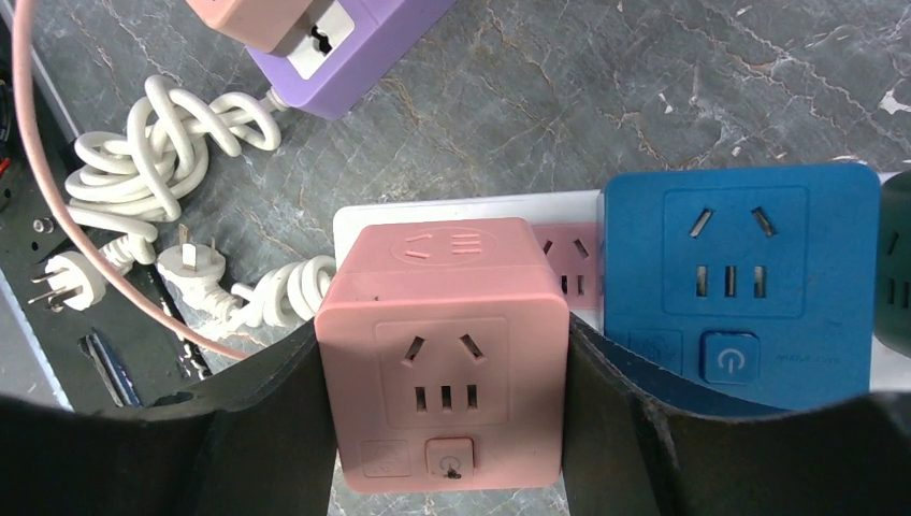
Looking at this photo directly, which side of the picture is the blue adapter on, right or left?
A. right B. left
A.

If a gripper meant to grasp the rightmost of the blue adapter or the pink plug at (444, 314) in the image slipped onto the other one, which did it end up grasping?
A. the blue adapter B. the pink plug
B.

